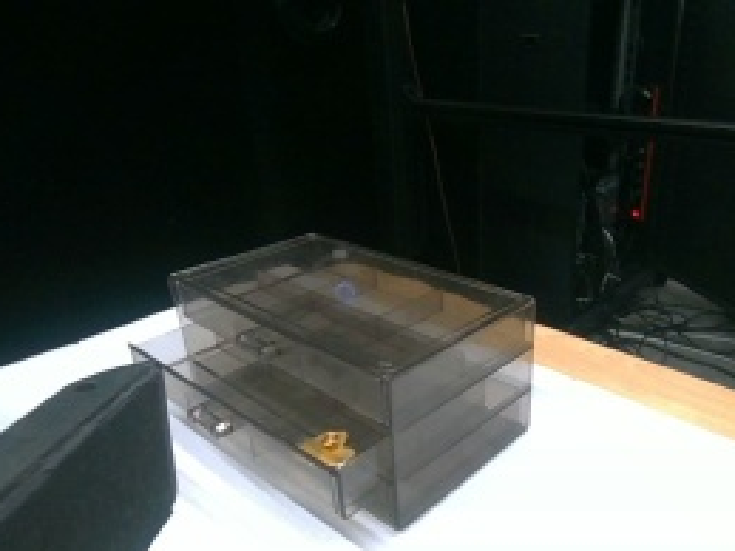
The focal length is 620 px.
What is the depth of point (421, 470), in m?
0.356
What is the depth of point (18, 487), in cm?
6.4
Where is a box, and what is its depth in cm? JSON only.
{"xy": [353, 376], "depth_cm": 32.7}
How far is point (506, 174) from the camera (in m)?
1.852
